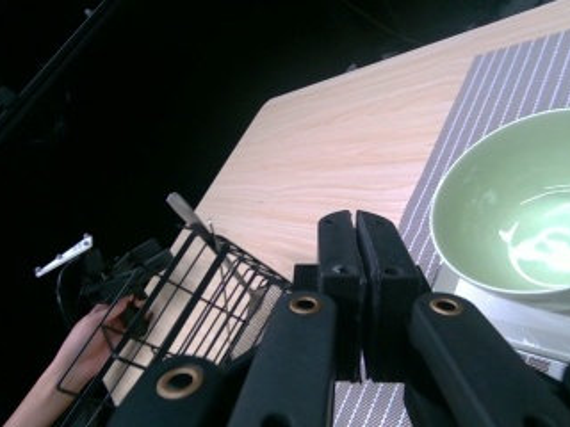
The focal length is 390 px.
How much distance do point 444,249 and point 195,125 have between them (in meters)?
1.258

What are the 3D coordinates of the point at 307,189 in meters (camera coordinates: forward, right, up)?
(0.516, 0.030, 0.032)

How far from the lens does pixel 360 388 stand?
11.49 inches

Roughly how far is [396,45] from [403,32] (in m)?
0.065

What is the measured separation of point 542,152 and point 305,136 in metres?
0.406

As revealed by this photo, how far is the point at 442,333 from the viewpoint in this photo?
0.060 m

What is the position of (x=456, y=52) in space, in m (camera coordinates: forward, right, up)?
(0.449, 0.207, 0.194)

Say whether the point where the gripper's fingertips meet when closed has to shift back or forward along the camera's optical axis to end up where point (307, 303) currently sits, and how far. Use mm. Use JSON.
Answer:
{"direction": "back", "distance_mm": 40}

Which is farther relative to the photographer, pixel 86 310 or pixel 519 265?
pixel 86 310

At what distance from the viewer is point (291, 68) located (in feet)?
5.275

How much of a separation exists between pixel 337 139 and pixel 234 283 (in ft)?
0.787

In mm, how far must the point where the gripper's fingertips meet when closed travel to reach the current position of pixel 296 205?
401

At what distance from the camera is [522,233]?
0.252 meters

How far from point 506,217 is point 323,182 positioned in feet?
0.864

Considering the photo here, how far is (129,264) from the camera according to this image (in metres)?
0.630

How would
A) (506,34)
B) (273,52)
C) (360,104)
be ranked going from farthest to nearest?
(273,52)
(360,104)
(506,34)

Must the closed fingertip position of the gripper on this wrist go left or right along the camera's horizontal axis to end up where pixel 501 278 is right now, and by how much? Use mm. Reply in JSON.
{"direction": "right", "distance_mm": 121}

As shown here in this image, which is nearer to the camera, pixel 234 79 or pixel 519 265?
pixel 519 265

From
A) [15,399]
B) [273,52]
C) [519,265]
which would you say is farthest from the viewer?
[273,52]

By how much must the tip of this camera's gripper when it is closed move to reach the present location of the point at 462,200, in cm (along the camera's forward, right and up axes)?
(14.2, 10.3, 1.6)

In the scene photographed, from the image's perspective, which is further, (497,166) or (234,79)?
(234,79)

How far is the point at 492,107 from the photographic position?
1.169 ft

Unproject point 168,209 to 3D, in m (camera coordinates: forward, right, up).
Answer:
(1.341, -0.391, 0.016)

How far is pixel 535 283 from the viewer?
231 millimetres

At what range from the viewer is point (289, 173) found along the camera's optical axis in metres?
0.579

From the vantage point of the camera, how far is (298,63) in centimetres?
163.3

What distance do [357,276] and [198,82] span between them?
1410mm
